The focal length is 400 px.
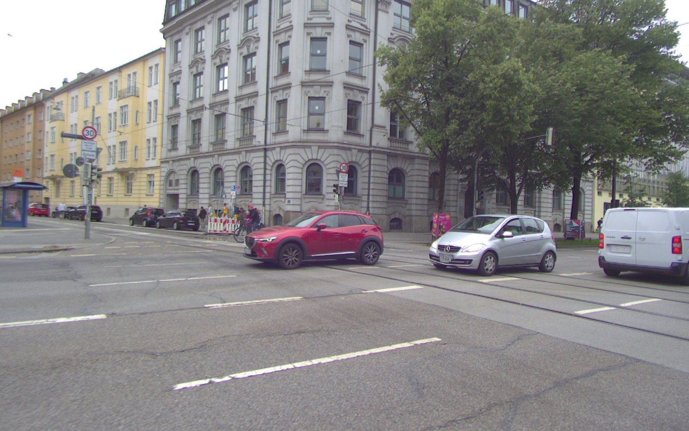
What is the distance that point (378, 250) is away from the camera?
12124mm

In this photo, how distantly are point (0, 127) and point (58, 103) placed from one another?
30.5m

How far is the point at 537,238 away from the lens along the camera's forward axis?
38.0ft

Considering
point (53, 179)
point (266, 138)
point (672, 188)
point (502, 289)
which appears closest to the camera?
point (502, 289)

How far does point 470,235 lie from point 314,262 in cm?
422

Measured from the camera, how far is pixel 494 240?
418 inches

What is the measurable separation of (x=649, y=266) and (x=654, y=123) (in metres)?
22.2

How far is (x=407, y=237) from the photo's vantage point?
23882 mm

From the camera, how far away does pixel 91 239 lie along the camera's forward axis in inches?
625

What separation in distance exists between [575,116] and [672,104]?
856cm

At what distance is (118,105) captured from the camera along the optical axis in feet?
148

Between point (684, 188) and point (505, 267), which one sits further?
point (684, 188)

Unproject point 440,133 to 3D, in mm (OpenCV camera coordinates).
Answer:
(4943, -4063, 20986)

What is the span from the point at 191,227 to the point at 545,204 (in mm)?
35704

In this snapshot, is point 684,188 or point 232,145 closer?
point 232,145

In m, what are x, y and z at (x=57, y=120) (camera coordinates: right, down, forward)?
(-40.99, -13.02, 56.03)

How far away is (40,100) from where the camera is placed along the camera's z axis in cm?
6217

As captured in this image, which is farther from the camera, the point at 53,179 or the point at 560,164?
the point at 53,179

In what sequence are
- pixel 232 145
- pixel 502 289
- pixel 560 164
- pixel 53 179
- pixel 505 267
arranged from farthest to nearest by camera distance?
pixel 53 179, pixel 232 145, pixel 560 164, pixel 505 267, pixel 502 289

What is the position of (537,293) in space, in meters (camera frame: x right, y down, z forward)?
(3.56, 1.38, 7.65)

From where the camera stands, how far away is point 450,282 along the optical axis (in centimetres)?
831

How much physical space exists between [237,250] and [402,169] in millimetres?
21565

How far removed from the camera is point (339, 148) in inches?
1148
